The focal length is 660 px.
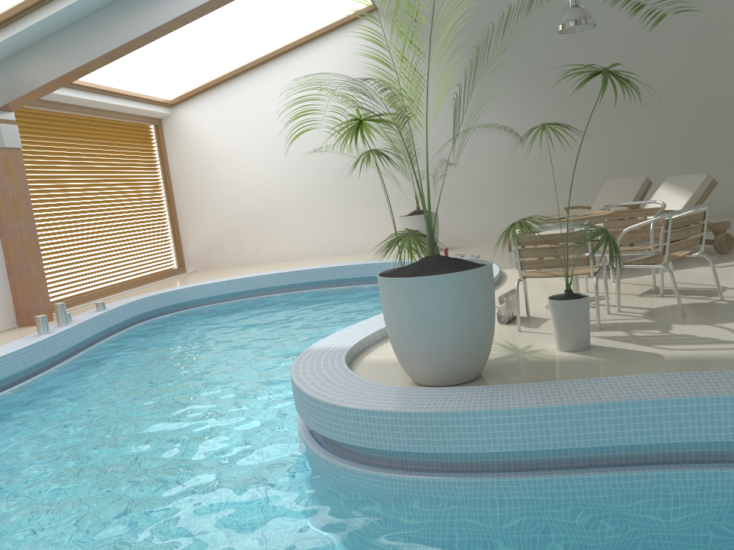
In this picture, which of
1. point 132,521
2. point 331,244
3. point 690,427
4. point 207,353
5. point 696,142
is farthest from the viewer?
point 331,244

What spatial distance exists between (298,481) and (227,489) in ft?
1.17

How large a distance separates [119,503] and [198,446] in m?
0.71

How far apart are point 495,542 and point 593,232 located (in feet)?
6.38

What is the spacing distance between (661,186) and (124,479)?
21.3 ft

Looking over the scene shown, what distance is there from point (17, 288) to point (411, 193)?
6.61m

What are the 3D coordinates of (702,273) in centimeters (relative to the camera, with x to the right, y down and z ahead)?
(306, -1, 607)

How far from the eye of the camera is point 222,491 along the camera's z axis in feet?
10.8

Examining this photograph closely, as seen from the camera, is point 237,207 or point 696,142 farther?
point 237,207

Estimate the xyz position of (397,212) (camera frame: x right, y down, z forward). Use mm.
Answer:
(562, -1143, 12152)

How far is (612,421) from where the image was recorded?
9.61 feet

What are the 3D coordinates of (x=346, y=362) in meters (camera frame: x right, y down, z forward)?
(-0.13, 0.55, 4.20)

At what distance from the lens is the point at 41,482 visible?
147 inches

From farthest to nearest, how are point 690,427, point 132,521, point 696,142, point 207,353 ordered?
1. point 696,142
2. point 207,353
3. point 132,521
4. point 690,427

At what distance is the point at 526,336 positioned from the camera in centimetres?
457

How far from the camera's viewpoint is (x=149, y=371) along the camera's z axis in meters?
6.13

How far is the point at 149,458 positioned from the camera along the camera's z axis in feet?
12.8

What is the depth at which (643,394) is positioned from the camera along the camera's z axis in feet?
9.66

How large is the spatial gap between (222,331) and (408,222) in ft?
14.1

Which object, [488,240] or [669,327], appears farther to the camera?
[488,240]

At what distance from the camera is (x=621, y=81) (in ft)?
12.8

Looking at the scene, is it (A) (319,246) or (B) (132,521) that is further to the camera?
(A) (319,246)

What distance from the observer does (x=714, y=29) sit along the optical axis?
1068cm
